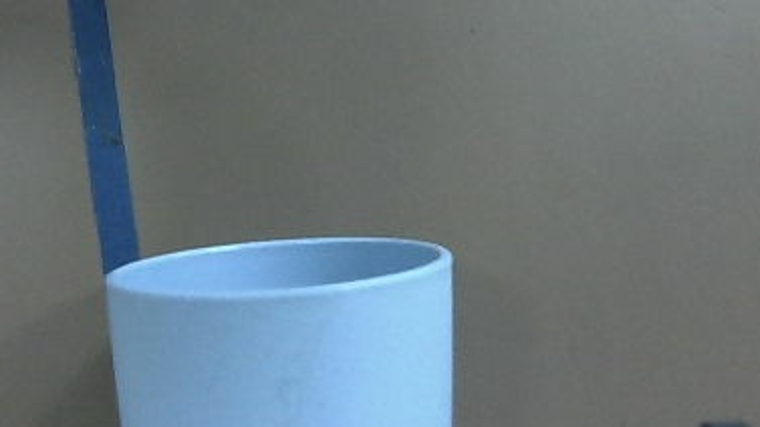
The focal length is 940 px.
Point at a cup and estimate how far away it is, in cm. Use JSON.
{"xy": [283, 365], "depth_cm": 17.7}
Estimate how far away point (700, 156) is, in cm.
27.7
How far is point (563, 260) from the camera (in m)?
0.268
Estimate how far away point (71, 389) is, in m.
0.245
